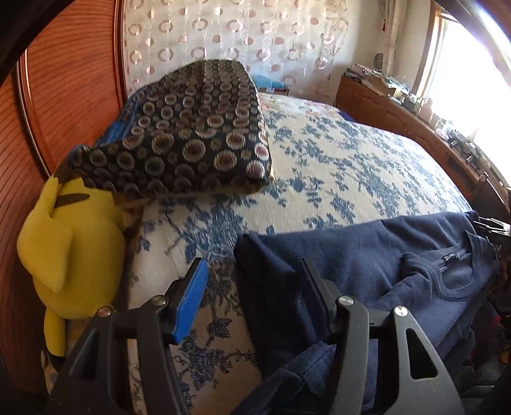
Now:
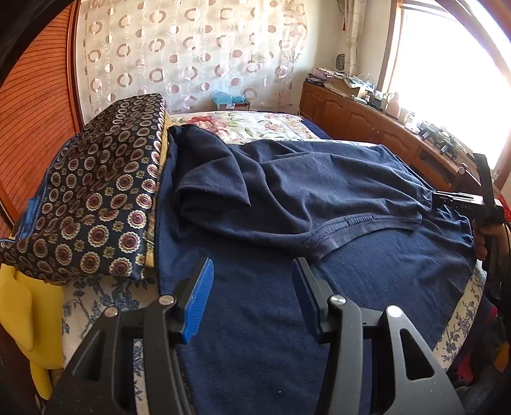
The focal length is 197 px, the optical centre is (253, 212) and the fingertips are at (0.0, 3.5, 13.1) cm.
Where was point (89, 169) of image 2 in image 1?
[188, 107]
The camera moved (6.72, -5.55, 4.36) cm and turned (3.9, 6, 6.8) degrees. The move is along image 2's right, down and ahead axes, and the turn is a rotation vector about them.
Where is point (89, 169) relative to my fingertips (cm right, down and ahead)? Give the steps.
Same point in image 1: (188, 107)
Lens distortion: too large to triangulate
Estimated depth ≈ 15.5 cm
Right of the camera ≈ -17.8 cm
Down from the camera ≈ -4.6 cm
From the fingertips = (right, down, depth) - fingertips = (-17.8, -4.6, 15.5) - (0.0, 3.5, 13.1) = (-17.8, -8.1, 2.4) cm
Would closing now pinch that exact spot? no
